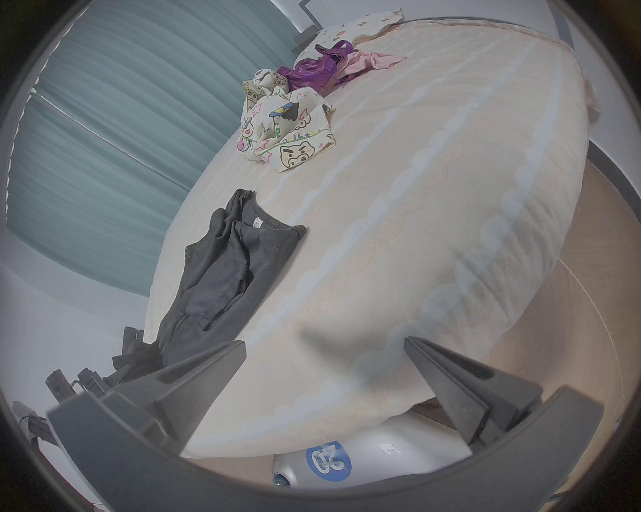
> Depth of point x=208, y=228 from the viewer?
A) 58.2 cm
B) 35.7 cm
B
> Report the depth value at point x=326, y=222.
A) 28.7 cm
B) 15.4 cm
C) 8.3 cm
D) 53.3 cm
B
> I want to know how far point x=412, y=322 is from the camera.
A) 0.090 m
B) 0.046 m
A
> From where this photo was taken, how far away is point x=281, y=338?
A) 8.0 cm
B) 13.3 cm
B
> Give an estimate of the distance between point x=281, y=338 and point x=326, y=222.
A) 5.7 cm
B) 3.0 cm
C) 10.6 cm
C
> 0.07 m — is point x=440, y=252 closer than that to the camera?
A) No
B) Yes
A
